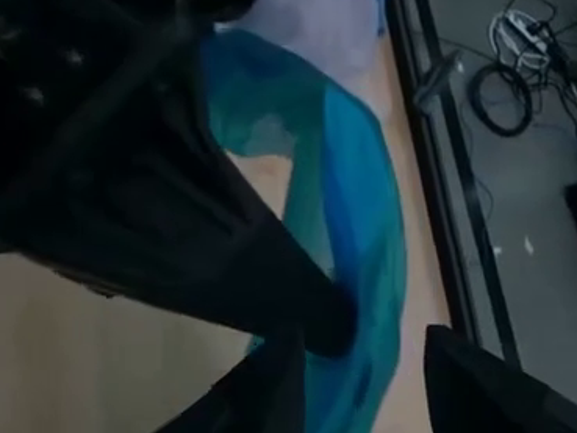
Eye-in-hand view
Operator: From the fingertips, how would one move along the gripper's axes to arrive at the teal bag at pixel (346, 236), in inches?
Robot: The end effector reaches the teal bag at pixel (346, 236) with its fingertips after moving 0.1 inches left, 0.4 inches up and 1.3 inches forward.
